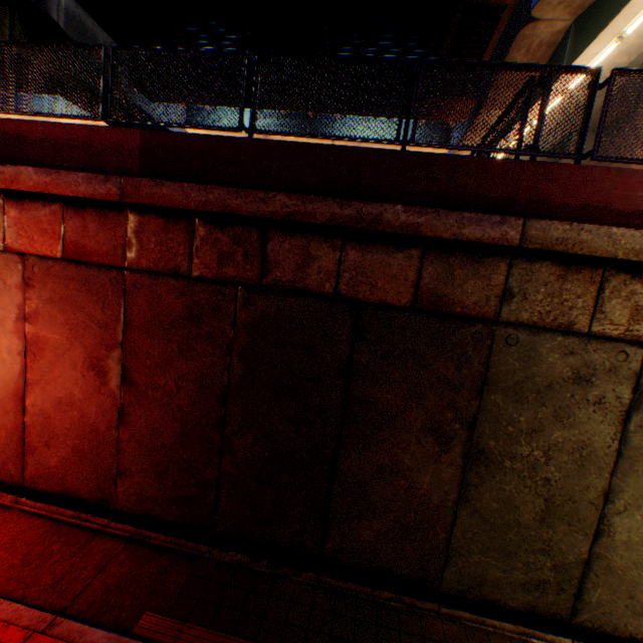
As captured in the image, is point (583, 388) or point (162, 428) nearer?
point (583, 388)

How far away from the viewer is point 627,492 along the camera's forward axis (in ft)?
15.6

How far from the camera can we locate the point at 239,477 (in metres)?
5.67

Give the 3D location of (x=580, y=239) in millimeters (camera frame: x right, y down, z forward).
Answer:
(3432, -1086, 4266)

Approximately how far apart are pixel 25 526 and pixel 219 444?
3934 millimetres

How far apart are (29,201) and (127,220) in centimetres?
189

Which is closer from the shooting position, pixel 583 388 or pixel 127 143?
pixel 583 388

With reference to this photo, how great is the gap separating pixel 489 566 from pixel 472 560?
273 mm

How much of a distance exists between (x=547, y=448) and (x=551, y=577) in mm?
2144

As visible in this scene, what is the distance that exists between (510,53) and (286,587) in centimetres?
1673

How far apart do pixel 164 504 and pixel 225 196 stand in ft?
18.4

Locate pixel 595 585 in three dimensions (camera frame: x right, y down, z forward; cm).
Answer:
(424, 408, 498)

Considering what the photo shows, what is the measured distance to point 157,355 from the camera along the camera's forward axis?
18.5ft

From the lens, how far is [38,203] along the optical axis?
18.3 feet

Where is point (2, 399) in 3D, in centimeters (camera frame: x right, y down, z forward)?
(-619, 151, 623)

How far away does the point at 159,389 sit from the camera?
5.71 m

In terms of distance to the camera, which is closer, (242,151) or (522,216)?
(522,216)

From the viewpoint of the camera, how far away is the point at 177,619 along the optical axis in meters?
4.64

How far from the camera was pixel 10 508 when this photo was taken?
6.20 meters

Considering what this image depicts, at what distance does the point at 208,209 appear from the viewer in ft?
16.3

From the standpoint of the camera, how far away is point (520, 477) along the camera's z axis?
4.96m
